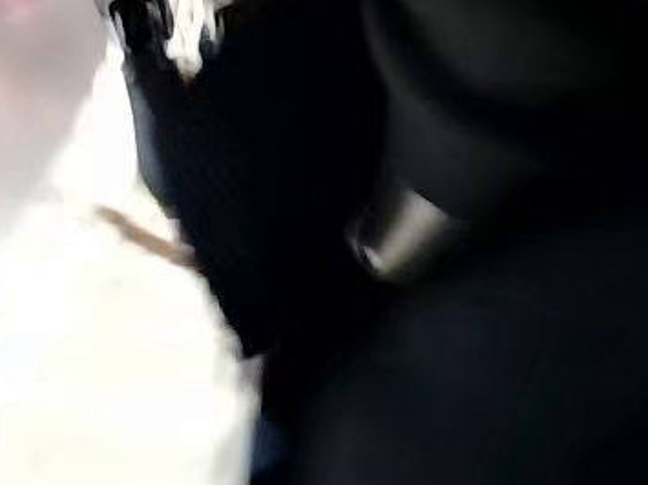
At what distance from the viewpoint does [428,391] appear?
3.31 inches

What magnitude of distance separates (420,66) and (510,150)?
15 millimetres

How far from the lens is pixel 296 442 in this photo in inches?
4.06

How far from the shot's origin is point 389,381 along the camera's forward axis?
89mm

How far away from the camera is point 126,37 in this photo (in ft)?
0.372

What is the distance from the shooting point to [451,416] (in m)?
0.081

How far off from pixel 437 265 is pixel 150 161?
0.056 metres

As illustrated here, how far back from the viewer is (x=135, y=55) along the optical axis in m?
0.114

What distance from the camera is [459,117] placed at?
0.241 ft

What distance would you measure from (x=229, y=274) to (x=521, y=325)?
0.055 meters

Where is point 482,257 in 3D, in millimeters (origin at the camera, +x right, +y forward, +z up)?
(23, 90, -2)

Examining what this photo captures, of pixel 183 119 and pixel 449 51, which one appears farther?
pixel 183 119

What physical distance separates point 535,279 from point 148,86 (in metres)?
0.073

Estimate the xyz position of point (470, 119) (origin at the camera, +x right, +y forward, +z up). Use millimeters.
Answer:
(18, 73, 15)

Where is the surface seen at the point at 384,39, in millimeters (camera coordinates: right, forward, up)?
(7, 72, 26)

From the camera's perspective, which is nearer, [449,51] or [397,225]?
[449,51]

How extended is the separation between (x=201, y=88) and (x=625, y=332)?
74mm

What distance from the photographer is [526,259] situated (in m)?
0.085

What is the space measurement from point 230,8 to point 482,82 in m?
0.069

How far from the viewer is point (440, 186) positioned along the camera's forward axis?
0.274 ft

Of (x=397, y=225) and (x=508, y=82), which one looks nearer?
(x=508, y=82)
